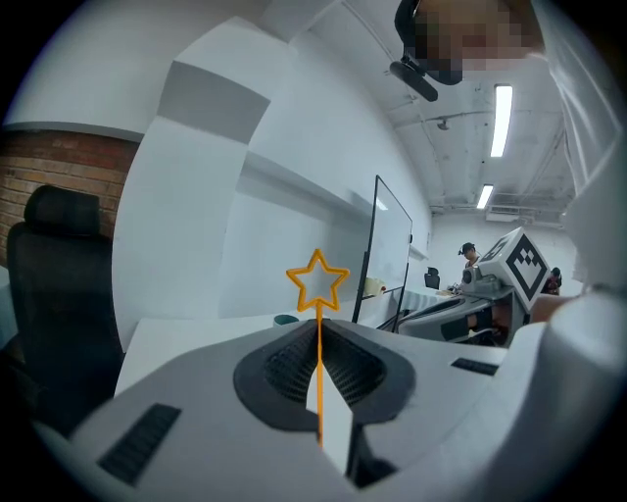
Point (384, 244) appears at a camera distance of 109.9 centimeters.
Measured from the camera, the orange star stick at (316, 280) is 109.5 centimeters away.
In this image, the depth of point (265, 227) is roughly 79.3 centimeters.
The distance from the camera to point (205, 259) is 46.2 centimeters.
